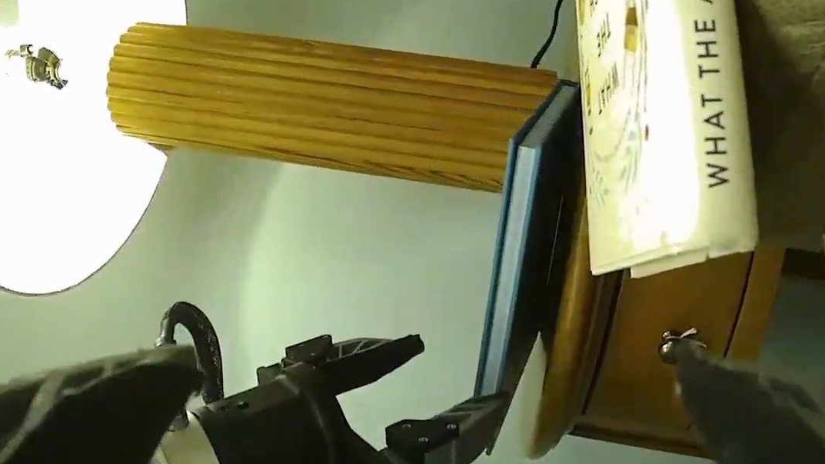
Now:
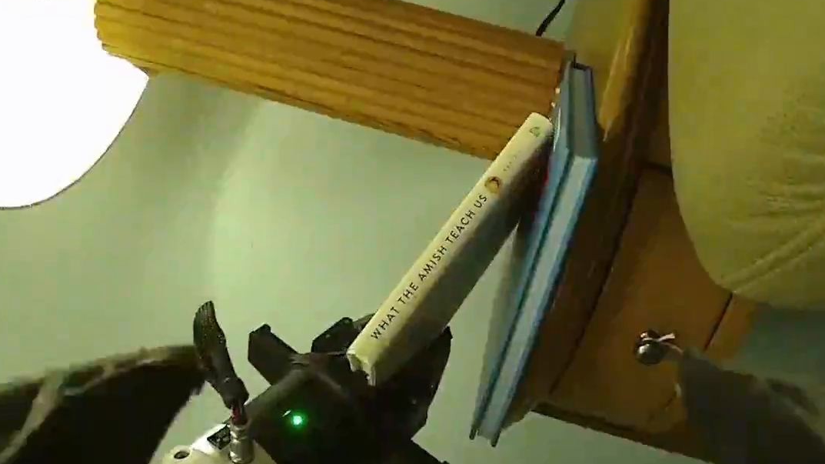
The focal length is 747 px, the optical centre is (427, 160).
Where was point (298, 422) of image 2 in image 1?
moved
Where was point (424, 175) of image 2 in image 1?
[444, 217]
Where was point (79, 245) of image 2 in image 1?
[113, 330]
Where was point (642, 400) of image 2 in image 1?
[676, 403]
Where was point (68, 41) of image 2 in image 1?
[85, 127]
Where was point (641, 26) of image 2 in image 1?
hidden
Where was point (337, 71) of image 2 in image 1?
[340, 122]
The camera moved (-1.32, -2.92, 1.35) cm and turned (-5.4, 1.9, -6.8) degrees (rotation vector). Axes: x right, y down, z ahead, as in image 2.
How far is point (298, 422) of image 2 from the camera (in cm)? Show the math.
Match in image 1: it moved, so can't triangulate
Depth by eye ~ 39.3 cm
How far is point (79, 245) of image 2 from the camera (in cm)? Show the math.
Match in image 1: (113, 330)
Lens distortion: too large to triangulate
Depth by eye ~ 96.2 cm
